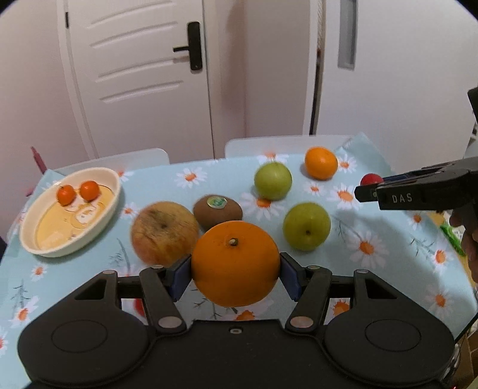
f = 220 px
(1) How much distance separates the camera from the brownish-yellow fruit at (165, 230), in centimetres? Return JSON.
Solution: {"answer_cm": 20}
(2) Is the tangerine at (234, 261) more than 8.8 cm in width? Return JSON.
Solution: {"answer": false}
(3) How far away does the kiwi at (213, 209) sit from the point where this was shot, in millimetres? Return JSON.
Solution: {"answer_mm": 253}
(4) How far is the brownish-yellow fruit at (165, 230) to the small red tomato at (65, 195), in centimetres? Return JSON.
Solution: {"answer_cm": 25}
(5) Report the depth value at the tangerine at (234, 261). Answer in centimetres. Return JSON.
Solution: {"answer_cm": 12}
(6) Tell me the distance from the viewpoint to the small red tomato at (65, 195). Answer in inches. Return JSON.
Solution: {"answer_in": 12}
